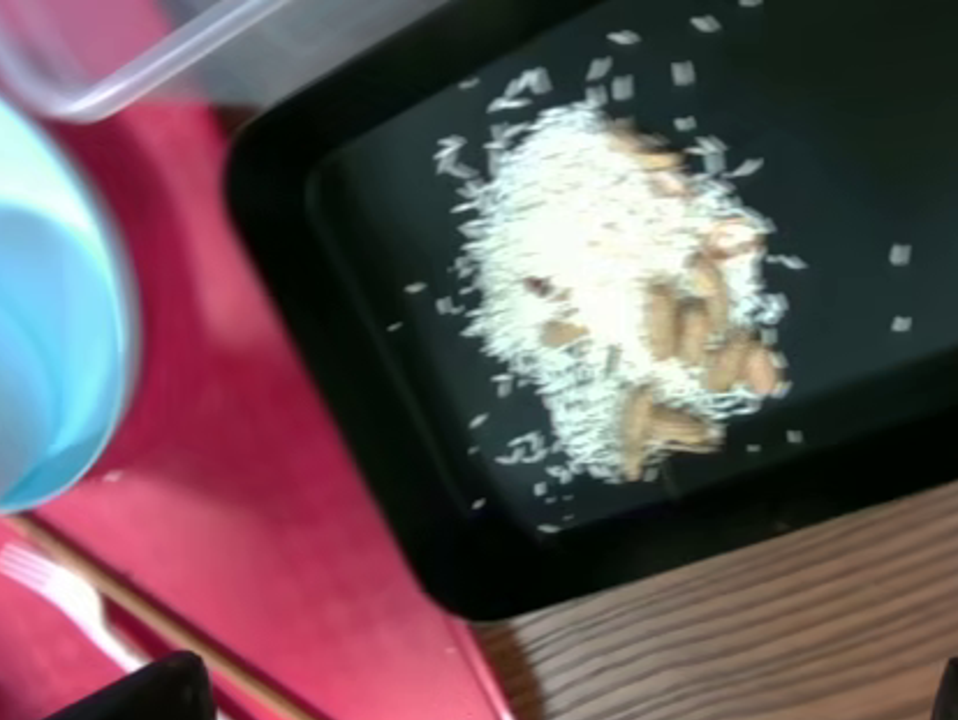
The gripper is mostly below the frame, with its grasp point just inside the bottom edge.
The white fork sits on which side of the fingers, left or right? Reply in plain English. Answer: To center on the white fork, the arm must translate left.
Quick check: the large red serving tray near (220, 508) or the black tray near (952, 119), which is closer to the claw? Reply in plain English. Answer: Of the large red serving tray near (220, 508) and the black tray near (952, 119), the manipulator's fingertips sit nearer to the black tray.
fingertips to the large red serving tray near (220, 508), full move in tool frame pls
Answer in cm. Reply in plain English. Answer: Measured from the fingertips in the gripper frame, the large red serving tray near (220, 508) lies 15.4 centimetres to the left, 10.1 centimetres down and 20.6 centimetres forward.
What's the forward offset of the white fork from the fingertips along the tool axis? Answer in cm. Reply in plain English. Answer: Ignoring sideways offset, the white fork is ahead of the fingertips along the approach axis by 21.2 centimetres.
